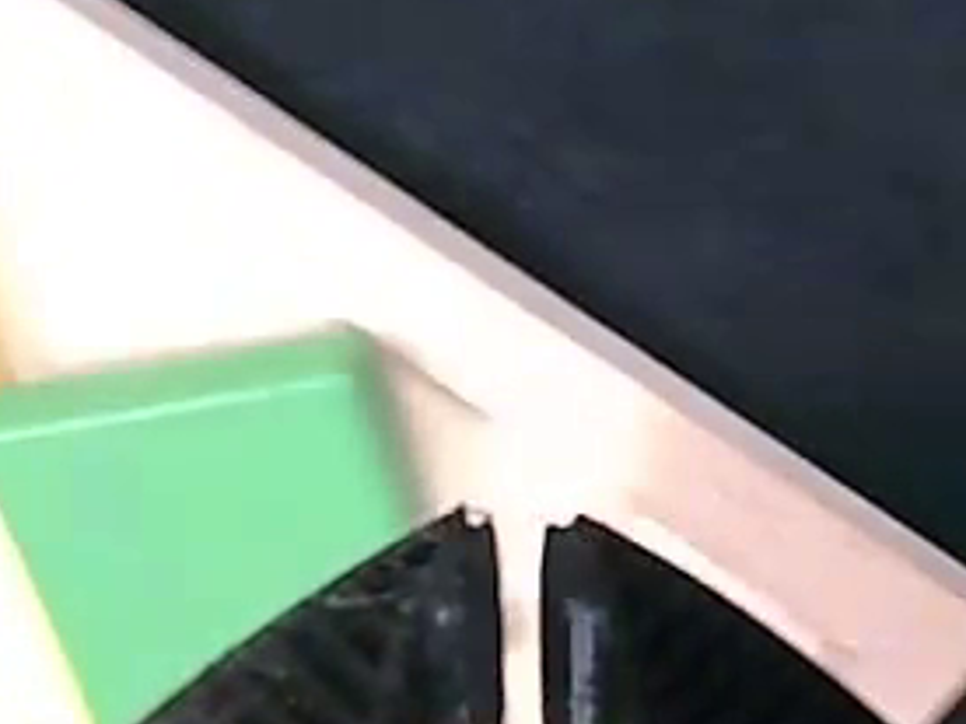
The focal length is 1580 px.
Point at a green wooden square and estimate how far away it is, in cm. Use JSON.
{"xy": [183, 498], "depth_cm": 14.5}
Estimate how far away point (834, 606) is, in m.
0.149
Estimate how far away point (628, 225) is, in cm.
14.4
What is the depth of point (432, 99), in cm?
14.0
